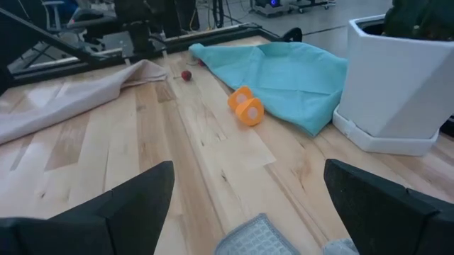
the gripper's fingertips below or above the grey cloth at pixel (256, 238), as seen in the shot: above
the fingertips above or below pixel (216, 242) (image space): above
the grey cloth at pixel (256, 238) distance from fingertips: 12.9 centimetres
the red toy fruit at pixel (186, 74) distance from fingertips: 44.3 centimetres
